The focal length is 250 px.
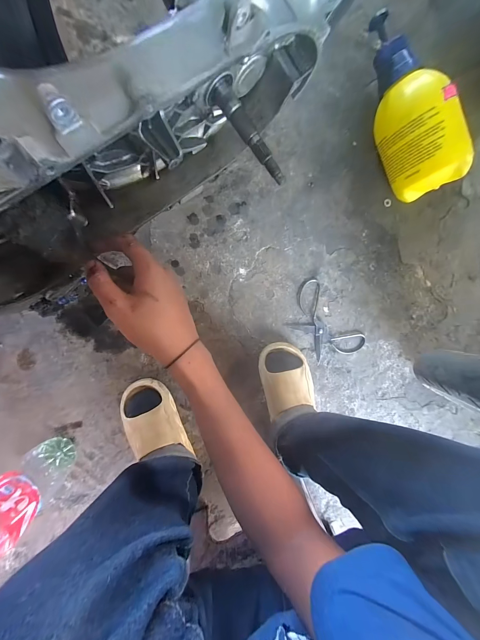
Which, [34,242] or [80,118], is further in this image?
[34,242]

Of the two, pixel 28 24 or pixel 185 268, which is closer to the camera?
pixel 28 24

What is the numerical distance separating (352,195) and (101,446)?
2.564 feet

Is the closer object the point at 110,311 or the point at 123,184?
the point at 110,311

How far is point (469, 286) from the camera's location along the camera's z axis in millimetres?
608

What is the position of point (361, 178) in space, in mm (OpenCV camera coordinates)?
(268, -312, 552)

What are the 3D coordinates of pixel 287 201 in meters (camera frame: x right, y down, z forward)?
(0.103, -0.256, 0.540)

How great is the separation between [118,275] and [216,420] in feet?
0.568

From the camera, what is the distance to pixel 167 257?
20.54 inches

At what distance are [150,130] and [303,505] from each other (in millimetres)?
407

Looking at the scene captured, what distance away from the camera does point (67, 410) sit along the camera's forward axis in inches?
20.69

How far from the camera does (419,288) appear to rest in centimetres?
59.9

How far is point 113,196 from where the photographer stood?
0.302 m

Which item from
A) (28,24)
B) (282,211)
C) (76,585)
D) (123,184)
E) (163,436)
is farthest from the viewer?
(282,211)

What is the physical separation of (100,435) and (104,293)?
0.458m

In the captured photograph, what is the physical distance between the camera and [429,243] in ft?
1.946

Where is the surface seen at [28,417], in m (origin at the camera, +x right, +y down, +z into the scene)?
(-0.438, 0.201, 0.516)

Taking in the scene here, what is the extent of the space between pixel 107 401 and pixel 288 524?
0.442 m

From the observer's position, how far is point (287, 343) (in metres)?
0.554

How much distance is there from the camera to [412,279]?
591mm

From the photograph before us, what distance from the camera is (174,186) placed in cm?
32.4

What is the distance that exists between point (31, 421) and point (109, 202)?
50.1 centimetres

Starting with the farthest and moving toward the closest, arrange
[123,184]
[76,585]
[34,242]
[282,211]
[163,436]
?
[282,211] → [163,436] → [123,184] → [34,242] → [76,585]
